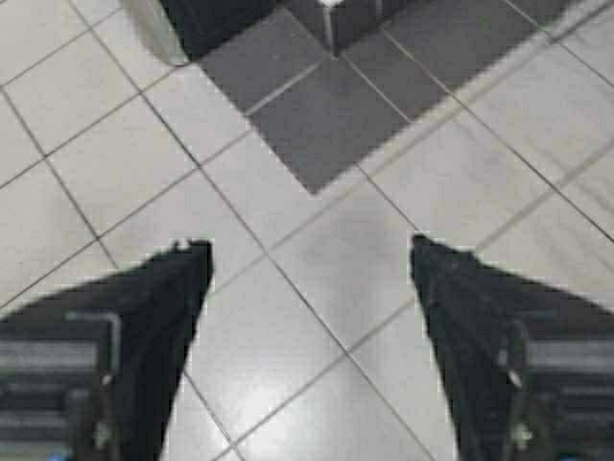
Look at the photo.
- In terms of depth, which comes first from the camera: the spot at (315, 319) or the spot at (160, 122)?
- the spot at (315, 319)
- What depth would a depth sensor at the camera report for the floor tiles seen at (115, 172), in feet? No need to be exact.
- 5 feet
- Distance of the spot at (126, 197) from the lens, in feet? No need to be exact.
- 5 feet
